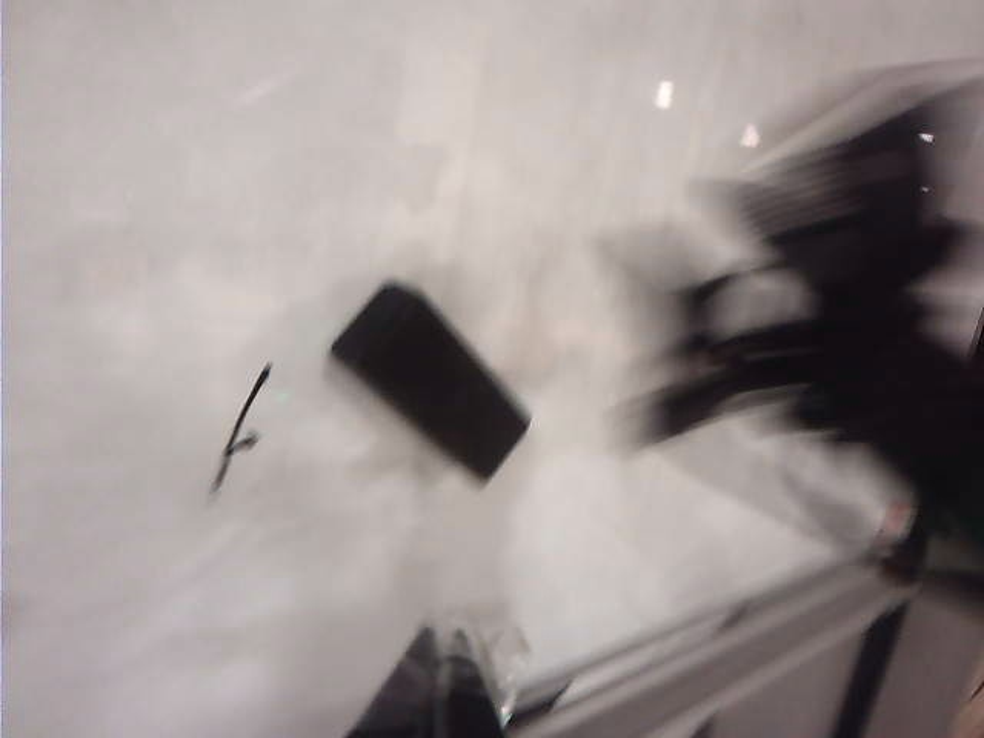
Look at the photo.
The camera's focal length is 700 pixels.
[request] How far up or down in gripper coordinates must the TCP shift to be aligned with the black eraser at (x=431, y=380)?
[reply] down: 11.2 centimetres
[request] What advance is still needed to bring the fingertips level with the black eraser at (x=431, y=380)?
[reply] 26.9 centimetres
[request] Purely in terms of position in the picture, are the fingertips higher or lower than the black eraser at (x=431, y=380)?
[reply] lower
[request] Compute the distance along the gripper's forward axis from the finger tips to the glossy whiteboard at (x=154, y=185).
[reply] 21.3 centimetres
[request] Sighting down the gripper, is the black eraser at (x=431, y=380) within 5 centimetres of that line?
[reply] no
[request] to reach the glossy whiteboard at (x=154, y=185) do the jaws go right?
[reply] no
